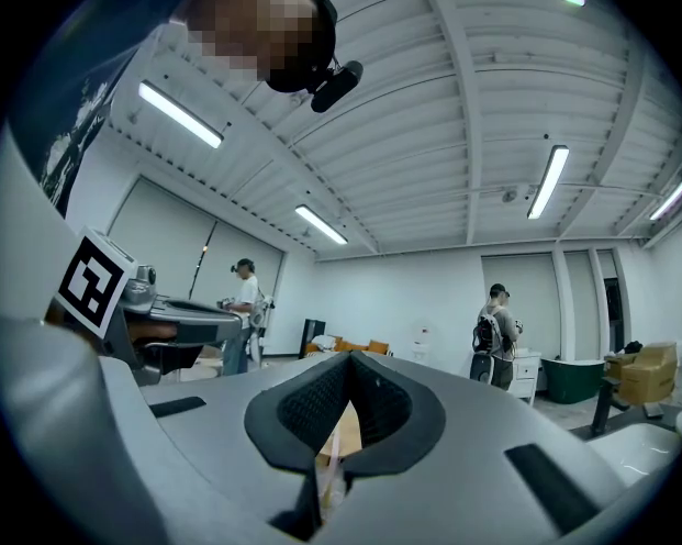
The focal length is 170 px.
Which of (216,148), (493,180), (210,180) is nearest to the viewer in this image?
(493,180)

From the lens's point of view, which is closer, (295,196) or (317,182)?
(317,182)

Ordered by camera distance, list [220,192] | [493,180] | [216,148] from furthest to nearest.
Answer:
[220,192] → [216,148] → [493,180]

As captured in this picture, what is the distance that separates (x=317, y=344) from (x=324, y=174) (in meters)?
3.121

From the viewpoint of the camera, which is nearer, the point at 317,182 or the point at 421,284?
the point at 317,182

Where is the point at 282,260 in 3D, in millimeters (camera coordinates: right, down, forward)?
(-1401, -275, 3900)

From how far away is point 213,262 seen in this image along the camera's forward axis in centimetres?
271.8

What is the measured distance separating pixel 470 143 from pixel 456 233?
1880mm

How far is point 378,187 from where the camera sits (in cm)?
201.1

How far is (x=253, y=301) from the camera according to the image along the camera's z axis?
172.2cm

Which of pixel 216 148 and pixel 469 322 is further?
pixel 469 322

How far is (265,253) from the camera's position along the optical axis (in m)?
3.596

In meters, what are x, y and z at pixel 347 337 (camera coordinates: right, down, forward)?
(0.132, 1.406, 3.430)

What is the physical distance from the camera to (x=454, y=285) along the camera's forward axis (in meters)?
2.554

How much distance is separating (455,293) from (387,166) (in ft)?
7.622

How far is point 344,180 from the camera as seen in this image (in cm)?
200.5

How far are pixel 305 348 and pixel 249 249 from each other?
7.779 feet

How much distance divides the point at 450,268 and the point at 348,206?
6.988 ft

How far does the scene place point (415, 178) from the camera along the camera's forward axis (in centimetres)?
173.1

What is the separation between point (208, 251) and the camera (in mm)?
2631

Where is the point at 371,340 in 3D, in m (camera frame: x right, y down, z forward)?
(0.597, 1.340, 3.115)

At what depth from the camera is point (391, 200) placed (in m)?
2.196

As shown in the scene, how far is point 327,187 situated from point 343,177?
304 millimetres
